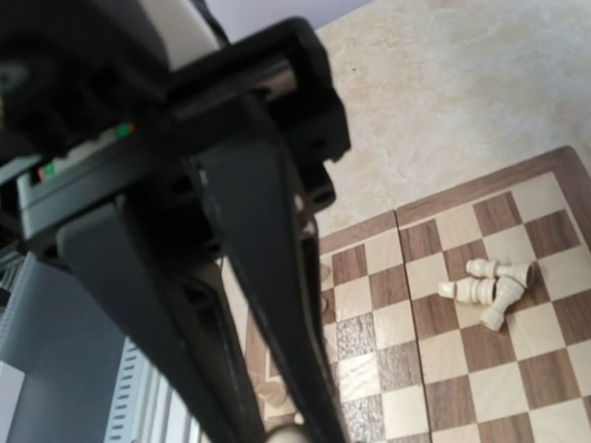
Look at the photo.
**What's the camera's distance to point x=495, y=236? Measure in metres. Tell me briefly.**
Roughly 0.308 m from the viewpoint.

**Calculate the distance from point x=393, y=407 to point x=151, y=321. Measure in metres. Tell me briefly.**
It comes to 0.222 m.

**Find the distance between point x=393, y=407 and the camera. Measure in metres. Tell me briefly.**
It's roughly 0.280 m from the lens.

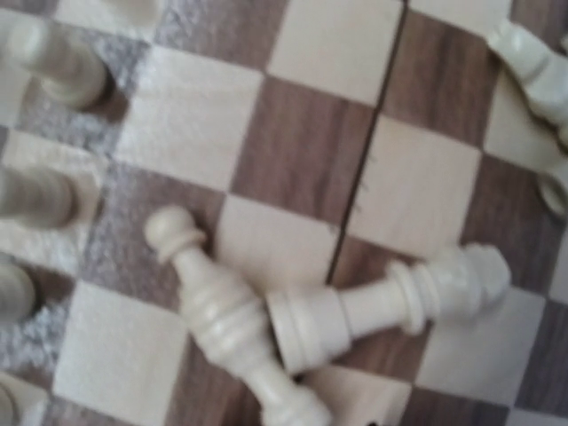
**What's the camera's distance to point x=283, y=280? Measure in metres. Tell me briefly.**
Roughly 0.106 m from the viewpoint.

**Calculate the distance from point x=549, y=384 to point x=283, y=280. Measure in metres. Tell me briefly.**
It comes to 0.079 m.

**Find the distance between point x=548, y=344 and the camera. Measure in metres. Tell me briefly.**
It's roughly 0.108 m from the lens.

